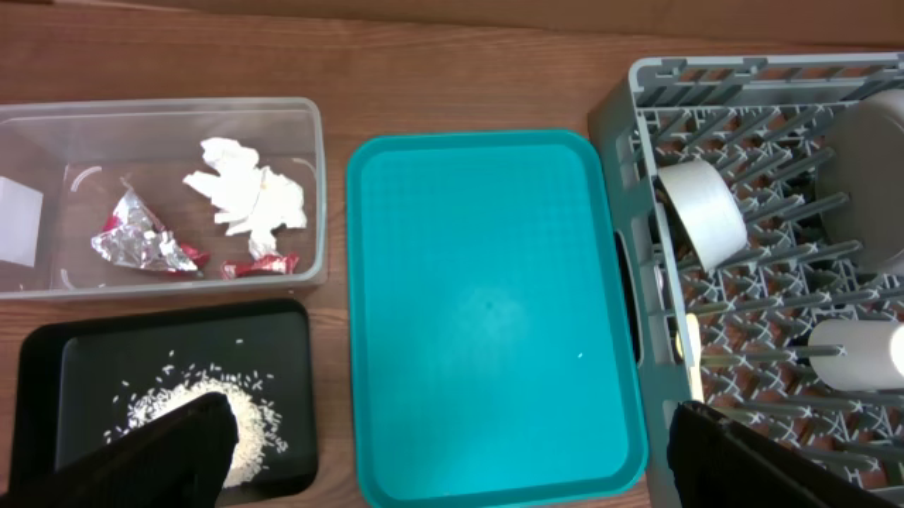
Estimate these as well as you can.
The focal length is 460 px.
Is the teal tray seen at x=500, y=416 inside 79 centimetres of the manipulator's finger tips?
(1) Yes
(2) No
1

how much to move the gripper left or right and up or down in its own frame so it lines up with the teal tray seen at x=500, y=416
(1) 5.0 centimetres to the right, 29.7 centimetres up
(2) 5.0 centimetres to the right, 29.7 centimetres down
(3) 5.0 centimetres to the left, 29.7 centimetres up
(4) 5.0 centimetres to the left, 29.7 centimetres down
2

